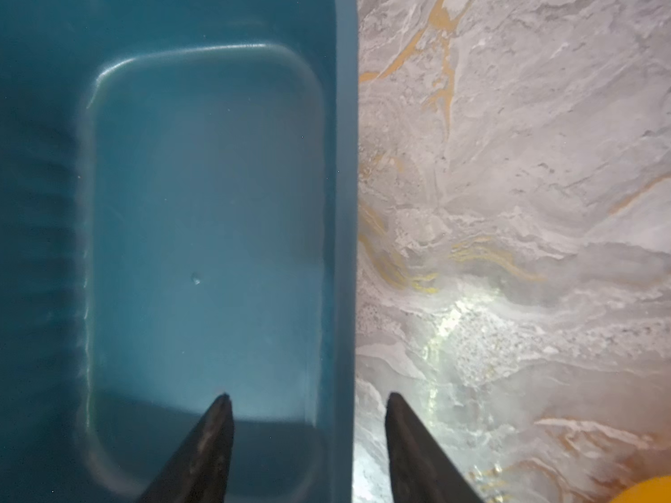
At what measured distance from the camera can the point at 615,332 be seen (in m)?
0.139

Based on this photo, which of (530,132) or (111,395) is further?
(111,395)

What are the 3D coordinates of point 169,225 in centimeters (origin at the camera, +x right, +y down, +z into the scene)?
(-8.7, -1.3, 15.0)

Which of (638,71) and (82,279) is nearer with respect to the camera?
(638,71)

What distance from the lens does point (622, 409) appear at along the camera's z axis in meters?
0.140

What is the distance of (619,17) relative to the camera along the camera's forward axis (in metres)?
0.132

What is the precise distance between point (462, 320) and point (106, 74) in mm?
213

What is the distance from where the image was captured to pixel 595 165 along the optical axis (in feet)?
0.446

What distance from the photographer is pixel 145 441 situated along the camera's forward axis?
15.7 centimetres

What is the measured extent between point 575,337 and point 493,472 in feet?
0.217

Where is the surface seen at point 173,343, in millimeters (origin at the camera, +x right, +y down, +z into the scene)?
(-86, 45, 153)

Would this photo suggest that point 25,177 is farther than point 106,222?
No

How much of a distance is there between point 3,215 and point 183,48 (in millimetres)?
110

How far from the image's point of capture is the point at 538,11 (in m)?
0.134

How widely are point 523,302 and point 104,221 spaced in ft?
0.692

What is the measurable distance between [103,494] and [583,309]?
241 mm

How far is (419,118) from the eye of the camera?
14.0 centimetres

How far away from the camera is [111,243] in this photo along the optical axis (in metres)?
0.153

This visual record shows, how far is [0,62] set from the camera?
0.365 feet

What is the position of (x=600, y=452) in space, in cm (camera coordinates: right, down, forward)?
(11.0, 7.8, 14.1)

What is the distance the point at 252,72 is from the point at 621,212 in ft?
0.560
